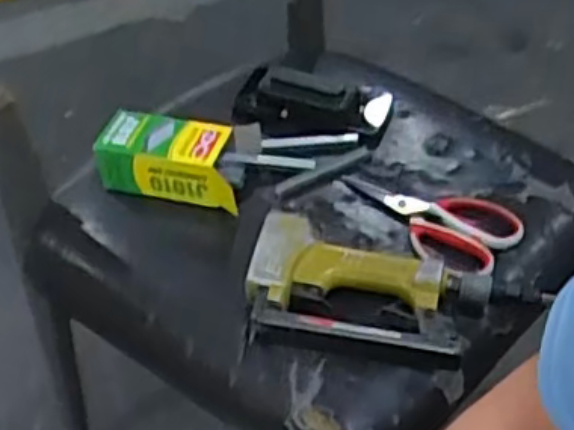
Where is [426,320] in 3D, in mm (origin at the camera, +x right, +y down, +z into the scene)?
(117, 89, 728)

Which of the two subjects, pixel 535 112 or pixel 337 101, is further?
pixel 535 112

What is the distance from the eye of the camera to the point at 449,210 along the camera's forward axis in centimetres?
83.9

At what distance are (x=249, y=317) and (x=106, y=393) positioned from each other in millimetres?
552

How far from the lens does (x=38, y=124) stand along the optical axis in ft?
6.064

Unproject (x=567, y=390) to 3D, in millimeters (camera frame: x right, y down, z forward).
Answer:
(123, 77, 373)

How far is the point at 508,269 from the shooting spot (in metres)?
0.797

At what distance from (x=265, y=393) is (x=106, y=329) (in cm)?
18.1

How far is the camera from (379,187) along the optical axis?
0.881 metres

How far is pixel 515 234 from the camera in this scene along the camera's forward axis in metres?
0.812

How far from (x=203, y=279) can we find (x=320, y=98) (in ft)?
0.772

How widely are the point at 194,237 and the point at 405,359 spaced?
25.8 cm

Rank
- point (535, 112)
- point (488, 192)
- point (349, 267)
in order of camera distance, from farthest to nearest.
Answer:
point (535, 112) → point (488, 192) → point (349, 267)

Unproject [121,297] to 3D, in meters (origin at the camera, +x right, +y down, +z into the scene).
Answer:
(-0.155, 0.080, 0.850)

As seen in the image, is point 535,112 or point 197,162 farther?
point 535,112

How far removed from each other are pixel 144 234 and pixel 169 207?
0.036 metres

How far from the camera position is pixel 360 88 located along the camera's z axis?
0.990 metres

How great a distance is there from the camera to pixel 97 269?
0.866 m

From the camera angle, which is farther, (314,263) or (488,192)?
(488,192)

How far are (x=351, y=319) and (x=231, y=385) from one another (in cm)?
12.2

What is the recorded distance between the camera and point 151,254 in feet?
2.848

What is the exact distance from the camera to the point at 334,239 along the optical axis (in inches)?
32.50

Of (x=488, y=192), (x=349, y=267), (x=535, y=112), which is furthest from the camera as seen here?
(x=535, y=112)
